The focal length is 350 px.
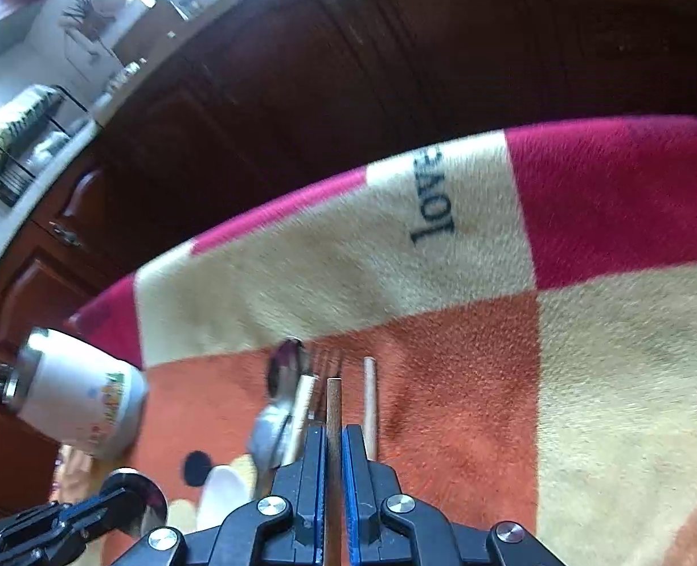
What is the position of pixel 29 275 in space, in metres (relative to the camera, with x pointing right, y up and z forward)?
(-0.790, 0.067, 0.616)

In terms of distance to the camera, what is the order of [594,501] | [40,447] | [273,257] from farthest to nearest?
1. [40,447]
2. [273,257]
3. [594,501]

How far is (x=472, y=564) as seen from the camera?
2.15 inches

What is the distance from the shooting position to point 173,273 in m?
0.28

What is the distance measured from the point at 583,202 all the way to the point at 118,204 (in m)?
1.13

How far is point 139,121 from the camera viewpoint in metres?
0.84

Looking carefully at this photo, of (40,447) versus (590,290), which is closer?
(590,290)

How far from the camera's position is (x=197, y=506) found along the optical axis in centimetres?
18.5

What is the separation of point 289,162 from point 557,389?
3.125ft

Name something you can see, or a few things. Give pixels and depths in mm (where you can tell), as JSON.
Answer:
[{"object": "cup", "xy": [83, 398], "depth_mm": 224}, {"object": "brown chopstick", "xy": [334, 398]}]

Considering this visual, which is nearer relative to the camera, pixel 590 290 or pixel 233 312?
pixel 590 290

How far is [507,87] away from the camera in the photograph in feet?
2.18

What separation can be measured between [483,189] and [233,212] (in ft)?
3.59

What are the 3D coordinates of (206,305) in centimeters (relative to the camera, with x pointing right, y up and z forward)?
(-11.0, -1.5, 26.0)

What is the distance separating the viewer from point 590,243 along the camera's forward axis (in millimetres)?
146

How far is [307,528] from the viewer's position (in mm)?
64

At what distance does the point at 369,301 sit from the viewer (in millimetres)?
197

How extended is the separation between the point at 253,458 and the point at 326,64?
815mm
